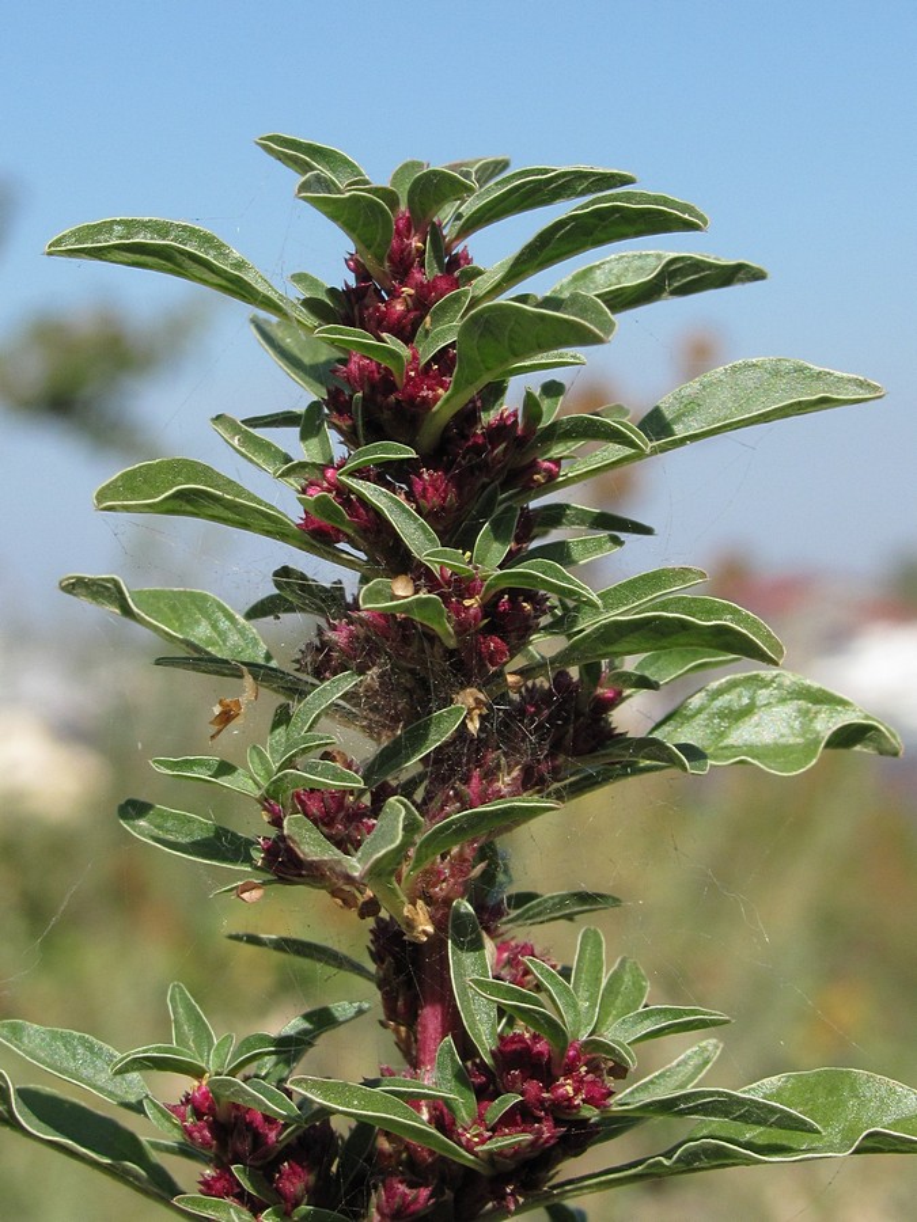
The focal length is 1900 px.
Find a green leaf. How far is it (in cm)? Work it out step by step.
Position in the image: (173, 257)
Opposite edges: (67, 230), (295, 303)
Size in the image = √((295 - 67)² + (303 - 230)²) = 239 px
Physical size ≈ 1.9 cm
Depth = focal length × physical size / size in the image = 1900 × 1.9 / 239 = 15.1 cm
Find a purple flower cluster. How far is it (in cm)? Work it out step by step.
Position in the image: (257, 1153)
Opposite edges: (169, 1109), (329, 1187)
Size in the image = √((329 - 169)² + (1187 - 1109)²) = 178 px
Physical size ≈ 1.5 cm
Depth = focal length × physical size / size in the image = 1900 × 1.5 / 178 = 16.0 cm
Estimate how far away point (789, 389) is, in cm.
15.8
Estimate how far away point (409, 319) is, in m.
0.160
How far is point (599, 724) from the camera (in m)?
0.169
